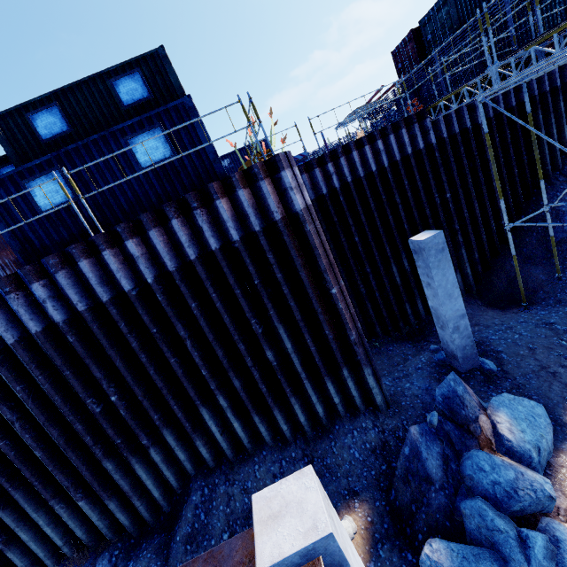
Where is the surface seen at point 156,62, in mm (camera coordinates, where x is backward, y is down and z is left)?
(-9398, -7328, 4215)

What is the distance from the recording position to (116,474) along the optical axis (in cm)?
670

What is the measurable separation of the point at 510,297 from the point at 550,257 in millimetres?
1976

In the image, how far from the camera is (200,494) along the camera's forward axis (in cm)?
678

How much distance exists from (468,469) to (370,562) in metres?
2.55

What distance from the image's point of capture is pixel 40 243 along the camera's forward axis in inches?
303

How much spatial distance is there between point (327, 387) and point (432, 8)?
68.3 feet

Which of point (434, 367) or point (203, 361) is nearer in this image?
point (203, 361)

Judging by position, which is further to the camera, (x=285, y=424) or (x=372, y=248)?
(x=372, y=248)

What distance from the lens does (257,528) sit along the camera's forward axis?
2.30 m

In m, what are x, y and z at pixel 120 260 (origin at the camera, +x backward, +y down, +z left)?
(-5.87, -0.49, 3.38)

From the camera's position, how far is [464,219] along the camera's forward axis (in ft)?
37.1

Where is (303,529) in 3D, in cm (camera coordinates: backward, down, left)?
(-215, 186, -15)

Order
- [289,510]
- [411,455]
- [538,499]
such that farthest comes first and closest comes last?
[411,455]
[538,499]
[289,510]

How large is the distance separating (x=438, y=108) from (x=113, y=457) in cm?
1463

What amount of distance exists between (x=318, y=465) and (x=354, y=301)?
19.6 feet

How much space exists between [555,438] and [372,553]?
440 cm

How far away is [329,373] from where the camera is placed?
23.5 ft

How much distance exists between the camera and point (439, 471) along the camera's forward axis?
17.5ft

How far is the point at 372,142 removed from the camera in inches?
402

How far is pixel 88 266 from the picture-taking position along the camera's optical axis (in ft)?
18.8

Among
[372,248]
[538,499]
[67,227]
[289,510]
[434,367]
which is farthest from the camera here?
[372,248]

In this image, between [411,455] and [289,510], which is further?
[411,455]
